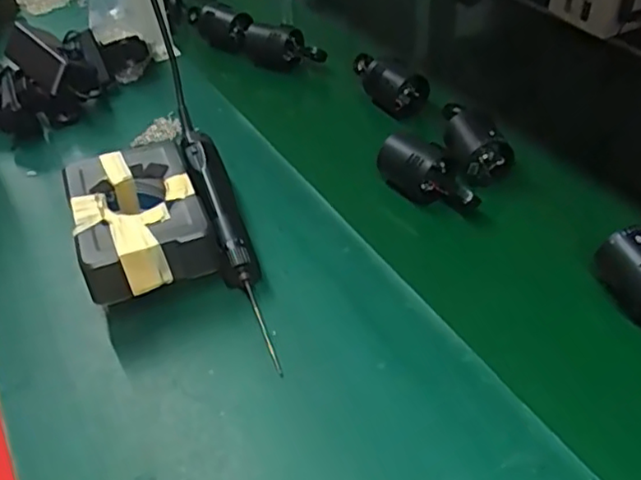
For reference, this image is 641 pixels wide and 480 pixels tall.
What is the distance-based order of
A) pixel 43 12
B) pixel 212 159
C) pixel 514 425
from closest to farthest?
pixel 514 425 < pixel 212 159 < pixel 43 12

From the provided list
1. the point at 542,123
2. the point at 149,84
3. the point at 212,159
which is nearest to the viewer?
the point at 212,159

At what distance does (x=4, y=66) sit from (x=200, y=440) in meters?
0.628

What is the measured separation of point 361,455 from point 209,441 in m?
0.113

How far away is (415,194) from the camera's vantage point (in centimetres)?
68.1

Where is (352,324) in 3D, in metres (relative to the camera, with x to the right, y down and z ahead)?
(0.028, 0.073, 0.557)

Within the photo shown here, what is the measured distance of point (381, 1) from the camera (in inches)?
59.17

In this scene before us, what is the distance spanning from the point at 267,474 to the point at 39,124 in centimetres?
58.2

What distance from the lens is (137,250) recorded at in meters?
0.526

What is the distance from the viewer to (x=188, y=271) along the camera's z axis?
0.558 meters

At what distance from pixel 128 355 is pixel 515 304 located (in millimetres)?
397

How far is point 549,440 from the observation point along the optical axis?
0.459m

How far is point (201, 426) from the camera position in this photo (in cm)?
48.4

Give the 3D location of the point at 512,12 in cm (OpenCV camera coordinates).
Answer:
(38.6, -45.7, 128.5)

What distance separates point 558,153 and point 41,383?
0.831 meters

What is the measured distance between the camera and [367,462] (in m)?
0.455

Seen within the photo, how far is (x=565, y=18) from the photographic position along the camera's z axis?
95.3 cm

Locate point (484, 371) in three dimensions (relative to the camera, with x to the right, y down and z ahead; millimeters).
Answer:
(129, 104, 502)

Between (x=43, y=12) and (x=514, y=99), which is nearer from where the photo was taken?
(x=514, y=99)

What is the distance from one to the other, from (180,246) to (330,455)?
0.210 meters

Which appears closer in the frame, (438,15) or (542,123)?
(542,123)

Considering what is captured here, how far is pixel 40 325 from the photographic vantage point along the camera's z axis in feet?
1.934

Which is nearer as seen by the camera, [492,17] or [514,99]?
[514,99]
